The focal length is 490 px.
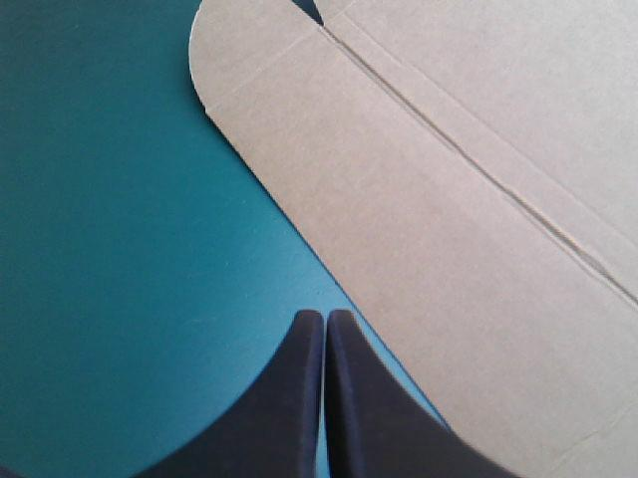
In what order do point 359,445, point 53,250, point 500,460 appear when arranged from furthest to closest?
point 53,250, point 500,460, point 359,445

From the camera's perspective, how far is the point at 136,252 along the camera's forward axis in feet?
0.909

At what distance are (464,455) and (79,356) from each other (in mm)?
230

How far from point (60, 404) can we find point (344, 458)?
217 mm

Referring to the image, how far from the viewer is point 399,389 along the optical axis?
8.4cm

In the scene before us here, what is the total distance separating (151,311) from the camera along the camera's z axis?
10.15 inches

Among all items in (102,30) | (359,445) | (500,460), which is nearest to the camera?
(359,445)

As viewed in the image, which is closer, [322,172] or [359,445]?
[359,445]

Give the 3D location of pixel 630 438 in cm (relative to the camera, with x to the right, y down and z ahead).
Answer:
(13.9, 9.9, 22.0)

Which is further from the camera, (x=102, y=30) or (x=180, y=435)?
(x=102, y=30)

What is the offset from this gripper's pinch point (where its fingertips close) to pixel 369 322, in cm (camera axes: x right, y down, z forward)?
(2.5, 2.2, 12.9)

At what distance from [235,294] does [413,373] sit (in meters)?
0.099

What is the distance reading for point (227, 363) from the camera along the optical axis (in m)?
0.242

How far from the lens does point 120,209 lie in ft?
0.961

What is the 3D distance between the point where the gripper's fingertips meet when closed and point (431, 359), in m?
0.136

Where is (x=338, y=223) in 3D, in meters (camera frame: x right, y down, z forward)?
(0.012, 0.004, 0.284)

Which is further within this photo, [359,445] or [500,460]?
[500,460]

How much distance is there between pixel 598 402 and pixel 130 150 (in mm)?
295

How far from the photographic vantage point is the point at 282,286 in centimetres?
26.5

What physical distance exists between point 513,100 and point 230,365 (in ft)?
0.780

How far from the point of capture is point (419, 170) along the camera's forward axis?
0.304 m

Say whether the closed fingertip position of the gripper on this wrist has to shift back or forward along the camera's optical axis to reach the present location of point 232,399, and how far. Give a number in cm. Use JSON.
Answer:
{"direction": "forward", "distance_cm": 11.1}

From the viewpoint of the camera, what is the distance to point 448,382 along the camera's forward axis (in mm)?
235

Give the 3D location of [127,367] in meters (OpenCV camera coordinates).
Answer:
(-0.093, 0.074, 0.242)

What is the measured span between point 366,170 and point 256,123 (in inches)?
3.15

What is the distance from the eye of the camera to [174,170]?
0.309 metres

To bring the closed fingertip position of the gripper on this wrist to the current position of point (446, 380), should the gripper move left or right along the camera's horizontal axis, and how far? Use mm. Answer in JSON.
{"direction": "right", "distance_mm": 60}
